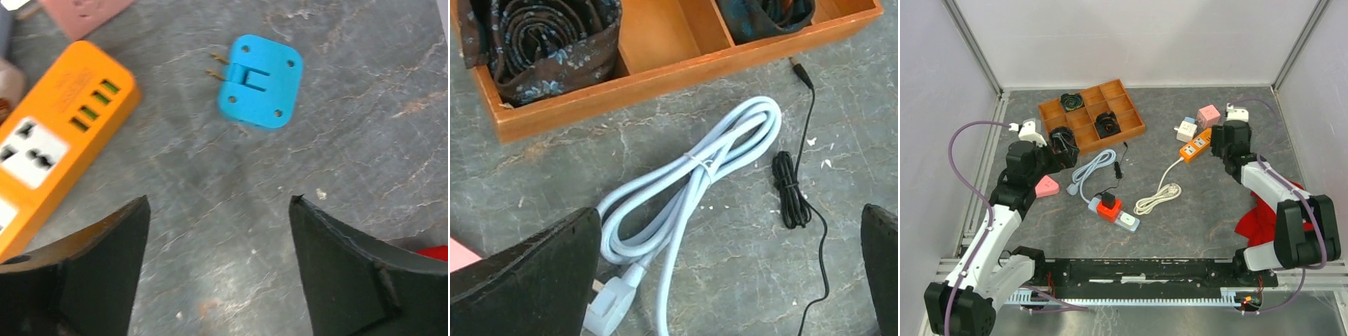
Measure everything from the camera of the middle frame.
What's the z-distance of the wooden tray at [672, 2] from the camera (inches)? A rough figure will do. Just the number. 15
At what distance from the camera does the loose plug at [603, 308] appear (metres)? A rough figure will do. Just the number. 0.28
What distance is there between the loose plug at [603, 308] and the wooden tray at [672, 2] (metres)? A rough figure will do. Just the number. 0.25
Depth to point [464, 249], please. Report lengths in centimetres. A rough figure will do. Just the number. 27
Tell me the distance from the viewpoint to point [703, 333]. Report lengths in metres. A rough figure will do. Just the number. 0.33
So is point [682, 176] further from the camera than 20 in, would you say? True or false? False.
